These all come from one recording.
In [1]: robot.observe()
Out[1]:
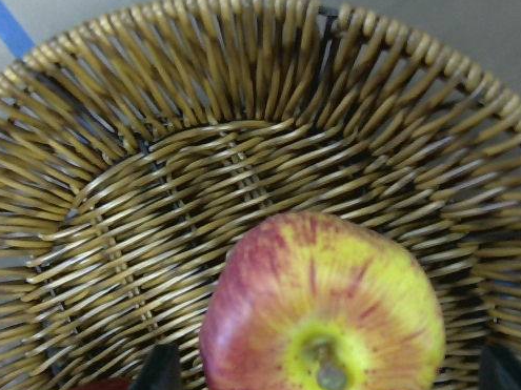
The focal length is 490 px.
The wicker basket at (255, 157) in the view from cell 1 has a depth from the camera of 0.194 metres.
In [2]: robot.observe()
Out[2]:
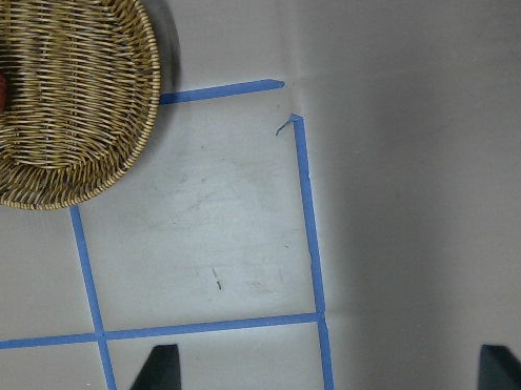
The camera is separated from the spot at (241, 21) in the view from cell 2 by 0.449 metres.
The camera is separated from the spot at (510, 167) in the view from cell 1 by 0.163 metres.
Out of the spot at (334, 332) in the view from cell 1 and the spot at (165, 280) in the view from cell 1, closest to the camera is the spot at (334, 332) in the view from cell 1.
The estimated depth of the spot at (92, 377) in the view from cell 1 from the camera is 0.219 metres.
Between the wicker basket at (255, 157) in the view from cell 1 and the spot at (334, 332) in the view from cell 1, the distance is 0.079 metres.
